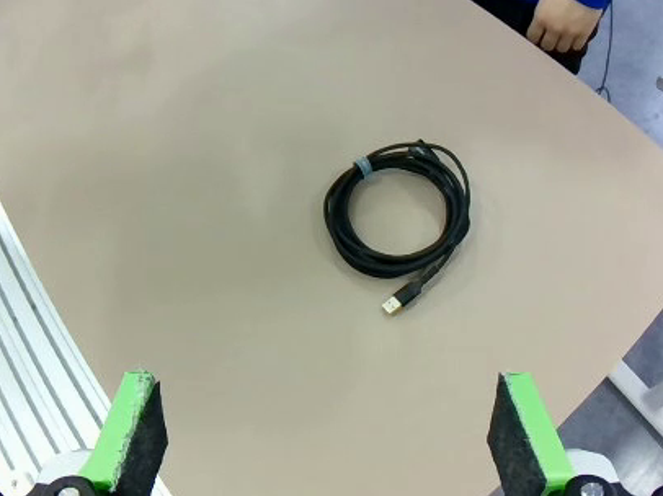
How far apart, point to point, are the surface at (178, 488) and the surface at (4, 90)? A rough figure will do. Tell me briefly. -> Roughly 21 inches.
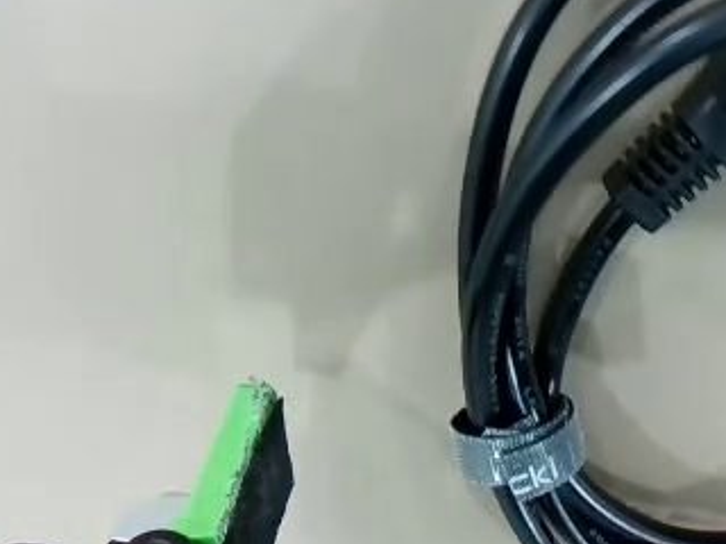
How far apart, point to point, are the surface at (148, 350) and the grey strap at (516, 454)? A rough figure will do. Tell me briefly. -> Roughly 3 inches.
